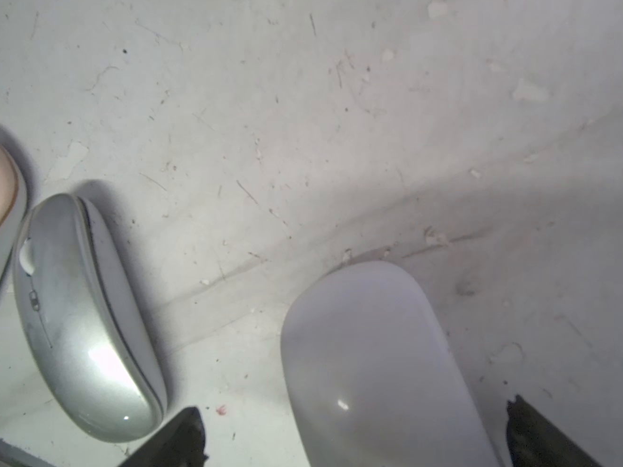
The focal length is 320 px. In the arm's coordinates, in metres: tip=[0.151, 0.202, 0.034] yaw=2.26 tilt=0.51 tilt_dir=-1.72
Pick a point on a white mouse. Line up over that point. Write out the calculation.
White mouse: at (375, 366)
Spot straight below the gripper: (354, 425)
Offset right in the picture ≈ 0.007 m
Offset up in the picture ≈ 0.019 m
Picture right, in the arm's axes = (cos(yaw), sin(yaw)) = (cos(2.26), sin(2.26)) = (-0.636, 0.772)
Picture up, in the arm's axes = (-sin(yaw), cos(yaw)) = (-0.772, -0.636)
Move = offset right · picture right + offset up · picture up = 0.007 · (-0.636, 0.772) + 0.019 · (-0.772, -0.636) = (-0.019, -0.007) m
Goal = tip + move = (0.151, 0.202) + (-0.019, -0.007) = (0.132, 0.195) m
Distance to move = √((-0.019)² + (-0.007)²) = 0.02025 m
Lined up before the move (within 0.02 m)? 0.02025 ≥ 0.02, so no
